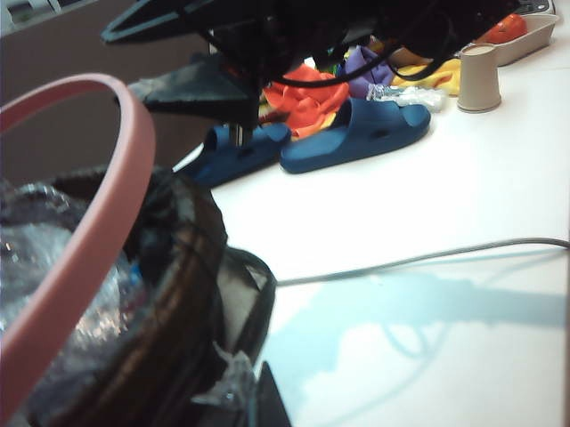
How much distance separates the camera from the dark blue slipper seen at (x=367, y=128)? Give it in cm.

69.9 centimeters

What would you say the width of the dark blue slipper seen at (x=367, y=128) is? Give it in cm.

10.9 centimeters

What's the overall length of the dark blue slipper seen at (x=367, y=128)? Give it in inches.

10.4 inches

